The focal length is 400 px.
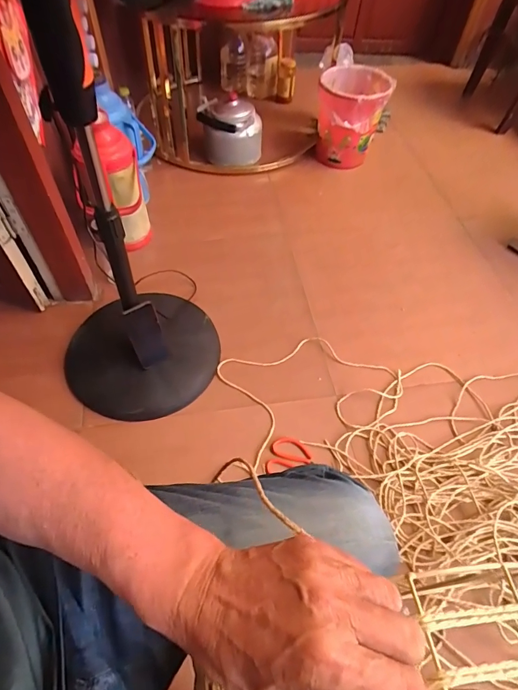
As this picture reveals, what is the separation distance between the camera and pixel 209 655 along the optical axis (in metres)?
0.22

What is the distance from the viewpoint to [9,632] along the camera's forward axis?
27.8cm

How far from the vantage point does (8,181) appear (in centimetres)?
82.7

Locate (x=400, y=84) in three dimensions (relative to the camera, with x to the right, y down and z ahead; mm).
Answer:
(610, -1130, 1778)

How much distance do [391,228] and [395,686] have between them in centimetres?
126.7

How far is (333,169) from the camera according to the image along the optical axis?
138.7cm

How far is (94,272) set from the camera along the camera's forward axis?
1.08 m

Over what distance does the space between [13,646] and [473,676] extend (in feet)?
0.98

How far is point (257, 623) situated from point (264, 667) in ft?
0.06

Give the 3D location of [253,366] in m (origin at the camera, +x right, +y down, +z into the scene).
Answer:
(-0.015, 0.054, 0.994)

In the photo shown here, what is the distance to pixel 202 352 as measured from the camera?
0.98 m

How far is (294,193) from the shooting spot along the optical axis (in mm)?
1302

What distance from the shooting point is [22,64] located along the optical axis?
853 millimetres

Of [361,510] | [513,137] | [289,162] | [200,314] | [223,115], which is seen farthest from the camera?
[513,137]

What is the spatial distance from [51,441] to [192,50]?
2181 millimetres

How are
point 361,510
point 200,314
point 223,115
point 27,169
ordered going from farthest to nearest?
1. point 223,115
2. point 200,314
3. point 27,169
4. point 361,510

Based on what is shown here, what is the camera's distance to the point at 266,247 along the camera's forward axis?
1.22 m

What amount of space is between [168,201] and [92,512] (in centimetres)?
117.8

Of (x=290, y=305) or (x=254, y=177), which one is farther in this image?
(x=254, y=177)

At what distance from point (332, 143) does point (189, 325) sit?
83.7 cm

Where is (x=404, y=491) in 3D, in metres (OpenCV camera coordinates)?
(0.297, 0.300, 0.825)

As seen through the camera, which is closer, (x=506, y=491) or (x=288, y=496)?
(x=288, y=496)

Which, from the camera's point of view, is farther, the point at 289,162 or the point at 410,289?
the point at 289,162
